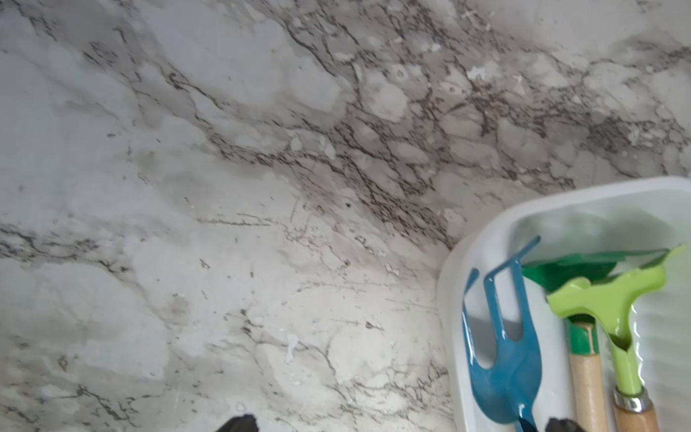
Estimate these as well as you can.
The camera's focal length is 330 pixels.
line length point (40, 377) to the blue hand rake located at (505, 370) (mm): 255
spatial distance point (407, 185) to point (647, 26) (mm): 203
point-to-point distance point (86, 27)–point (520, 431) (mm): 319
shallower of the blue hand rake located at (505, 370) and point (86, 27): blue hand rake located at (505, 370)
line length point (128, 61) to point (140, 16) (mm): 24
front-most of point (520, 431), point (140, 16): point (520, 431)
